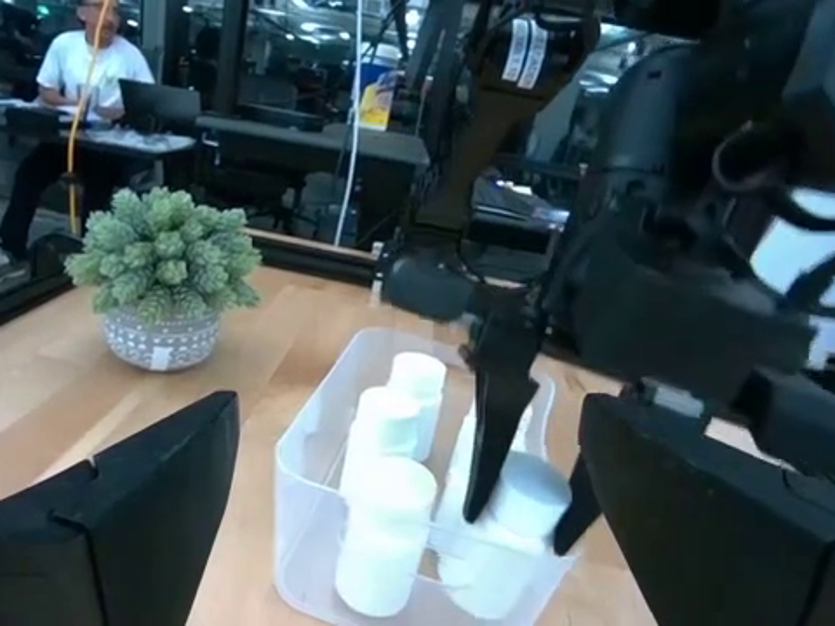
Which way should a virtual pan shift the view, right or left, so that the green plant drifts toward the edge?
right
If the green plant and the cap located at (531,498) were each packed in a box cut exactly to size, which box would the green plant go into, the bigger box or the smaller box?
the bigger box
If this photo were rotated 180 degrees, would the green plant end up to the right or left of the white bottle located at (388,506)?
right
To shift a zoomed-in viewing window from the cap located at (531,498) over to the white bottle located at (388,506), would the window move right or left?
left
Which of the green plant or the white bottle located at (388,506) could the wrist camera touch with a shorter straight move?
the white bottle
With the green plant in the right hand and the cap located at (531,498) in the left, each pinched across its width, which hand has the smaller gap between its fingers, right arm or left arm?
left arm
